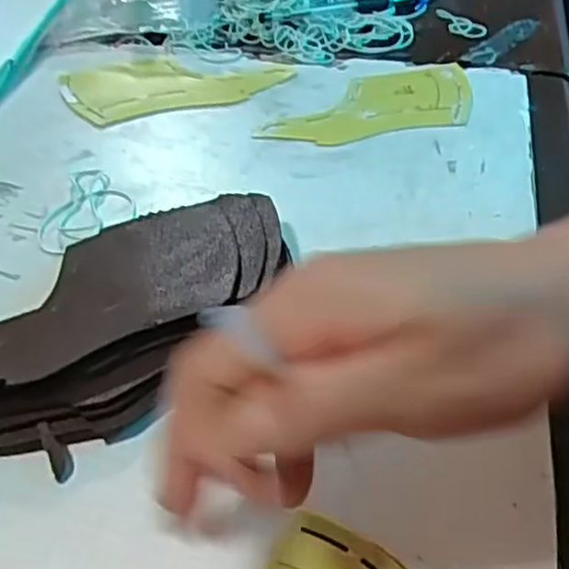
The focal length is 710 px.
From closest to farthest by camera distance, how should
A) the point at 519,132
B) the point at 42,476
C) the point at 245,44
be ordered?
the point at 42,476, the point at 519,132, the point at 245,44

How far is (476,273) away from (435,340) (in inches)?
1.20

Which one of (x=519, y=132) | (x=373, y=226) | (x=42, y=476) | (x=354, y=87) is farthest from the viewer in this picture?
(x=354, y=87)

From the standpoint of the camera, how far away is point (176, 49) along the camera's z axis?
52.6 cm

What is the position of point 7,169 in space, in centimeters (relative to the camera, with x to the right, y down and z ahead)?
(-16.8, -7.0, 43.6)

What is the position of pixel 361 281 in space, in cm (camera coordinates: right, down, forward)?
(2.0, -0.1, 18.8)

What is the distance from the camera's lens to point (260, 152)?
43.7cm

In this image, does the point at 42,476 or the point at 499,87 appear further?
the point at 499,87

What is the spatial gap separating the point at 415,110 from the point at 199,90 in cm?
14.8

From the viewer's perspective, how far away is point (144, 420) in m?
0.301

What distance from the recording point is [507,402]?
0.598 ft

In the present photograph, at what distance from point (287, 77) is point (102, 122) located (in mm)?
130

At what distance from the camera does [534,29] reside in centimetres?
54.4

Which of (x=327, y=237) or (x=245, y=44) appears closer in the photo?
(x=327, y=237)

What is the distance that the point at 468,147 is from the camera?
42.6 centimetres

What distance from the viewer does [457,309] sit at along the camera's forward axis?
18.0cm

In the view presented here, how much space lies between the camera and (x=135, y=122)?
1.516 ft

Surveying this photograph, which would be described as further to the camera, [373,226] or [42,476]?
[373,226]

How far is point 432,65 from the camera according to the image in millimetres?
499

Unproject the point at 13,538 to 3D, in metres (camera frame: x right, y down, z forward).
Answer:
(-0.103, 0.097, 0.273)

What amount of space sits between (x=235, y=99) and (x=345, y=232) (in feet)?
0.502

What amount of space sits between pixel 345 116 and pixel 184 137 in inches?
4.08

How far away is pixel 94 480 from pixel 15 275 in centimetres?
13.4
